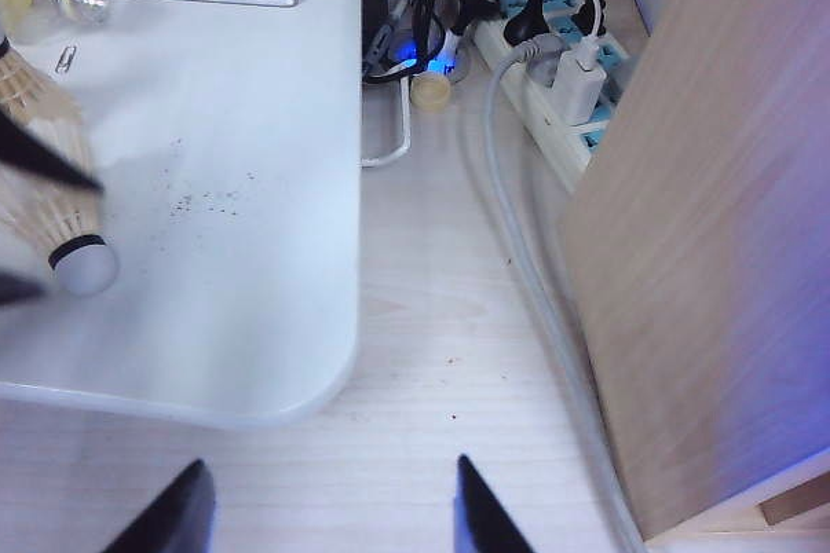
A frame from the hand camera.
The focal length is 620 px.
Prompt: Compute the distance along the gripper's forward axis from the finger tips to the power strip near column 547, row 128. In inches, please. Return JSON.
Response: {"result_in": 14.4}

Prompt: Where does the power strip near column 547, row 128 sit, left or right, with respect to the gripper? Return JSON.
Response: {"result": "right"}

